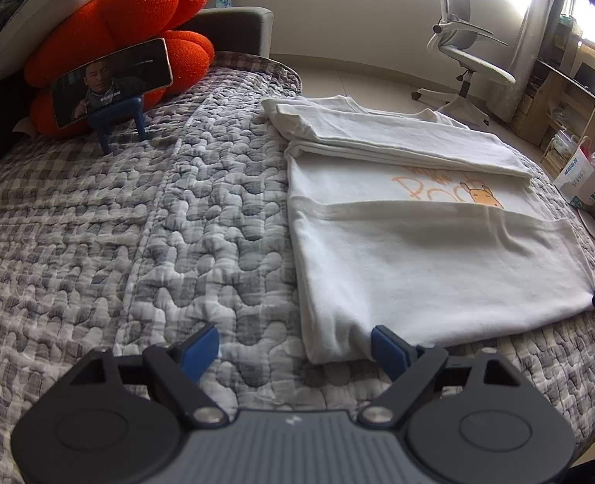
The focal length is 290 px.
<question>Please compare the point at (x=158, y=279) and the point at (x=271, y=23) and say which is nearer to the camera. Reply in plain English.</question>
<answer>the point at (x=158, y=279)</answer>
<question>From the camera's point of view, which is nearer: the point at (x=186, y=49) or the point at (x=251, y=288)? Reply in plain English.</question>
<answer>The point at (x=251, y=288), I think.</answer>
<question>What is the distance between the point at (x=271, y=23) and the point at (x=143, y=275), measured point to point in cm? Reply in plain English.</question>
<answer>They're about 72.6 cm apart.</answer>
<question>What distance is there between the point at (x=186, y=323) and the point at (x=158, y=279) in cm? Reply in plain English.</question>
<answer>Best guess: 4.2 cm.</answer>
